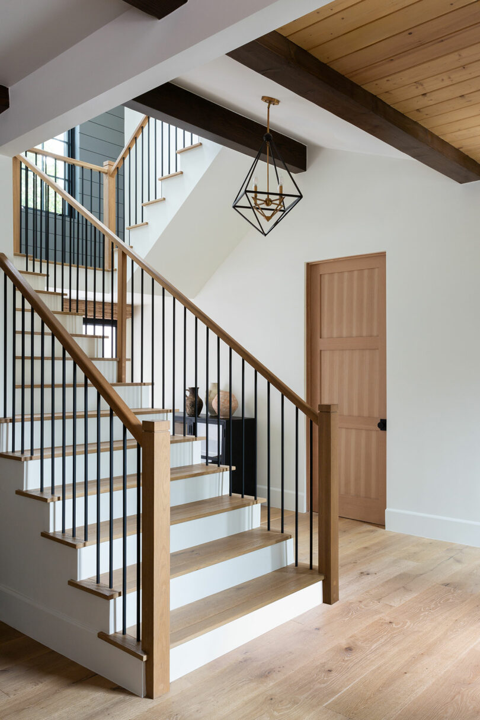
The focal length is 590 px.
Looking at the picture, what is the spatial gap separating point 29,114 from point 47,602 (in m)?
2.43

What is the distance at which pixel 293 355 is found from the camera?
5.32 metres

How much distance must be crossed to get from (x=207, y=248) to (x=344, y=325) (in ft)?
5.04

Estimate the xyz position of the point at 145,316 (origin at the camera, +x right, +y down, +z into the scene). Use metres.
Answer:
(-1.08, -0.50, 6.80)

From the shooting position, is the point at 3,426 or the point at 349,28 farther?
the point at 3,426

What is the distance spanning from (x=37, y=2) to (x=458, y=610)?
351 centimetres

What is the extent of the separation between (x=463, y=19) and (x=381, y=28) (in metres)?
0.31

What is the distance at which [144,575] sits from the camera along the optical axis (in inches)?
91.3

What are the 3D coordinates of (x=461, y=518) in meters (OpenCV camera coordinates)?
(1.60, 1.15, 4.27)

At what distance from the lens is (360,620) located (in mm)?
2992

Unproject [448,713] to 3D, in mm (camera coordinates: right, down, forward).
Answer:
(774, 1312, 2197)

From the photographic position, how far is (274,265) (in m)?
5.46

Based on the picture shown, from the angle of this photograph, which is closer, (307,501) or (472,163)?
(472,163)

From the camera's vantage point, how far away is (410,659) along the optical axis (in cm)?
261

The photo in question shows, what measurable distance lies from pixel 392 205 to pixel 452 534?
253 cm

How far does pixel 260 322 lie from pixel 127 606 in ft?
11.3

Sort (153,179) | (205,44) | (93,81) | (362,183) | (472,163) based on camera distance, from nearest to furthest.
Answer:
(205,44) < (93,81) < (472,163) < (362,183) < (153,179)

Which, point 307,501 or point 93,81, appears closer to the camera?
point 93,81

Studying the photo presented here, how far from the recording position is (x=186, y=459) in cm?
375

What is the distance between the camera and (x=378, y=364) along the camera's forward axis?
190 inches

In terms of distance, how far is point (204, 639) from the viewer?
254cm

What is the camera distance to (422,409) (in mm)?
4477

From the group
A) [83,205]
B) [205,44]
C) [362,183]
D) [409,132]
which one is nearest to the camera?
[205,44]
